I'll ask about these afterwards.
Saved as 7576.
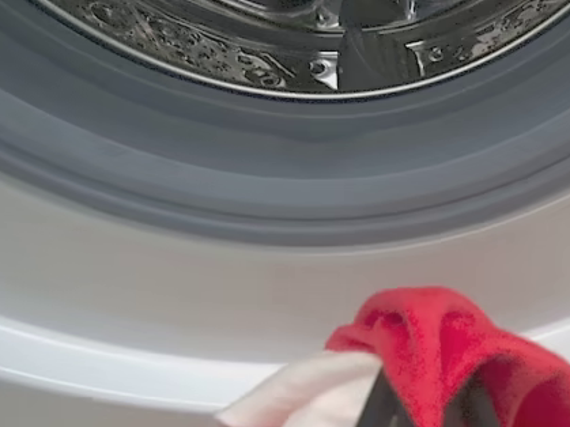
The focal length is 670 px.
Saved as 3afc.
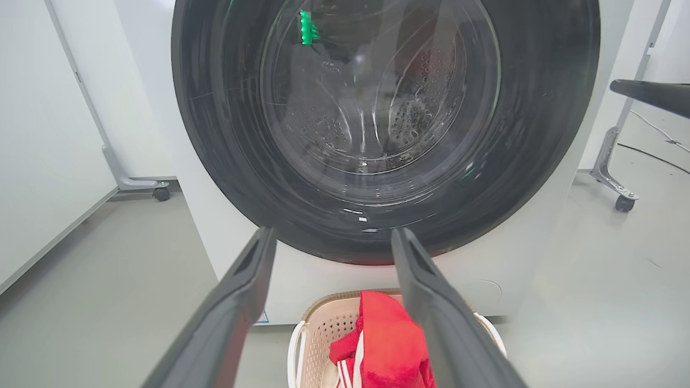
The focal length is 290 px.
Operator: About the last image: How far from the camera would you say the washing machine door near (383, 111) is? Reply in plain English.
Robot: I'd say 0.405 m.
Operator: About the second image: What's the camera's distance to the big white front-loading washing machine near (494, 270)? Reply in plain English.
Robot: Its depth is about 0.503 m.
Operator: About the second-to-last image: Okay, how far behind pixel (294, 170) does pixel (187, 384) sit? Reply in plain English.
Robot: Just about 0.040 m.
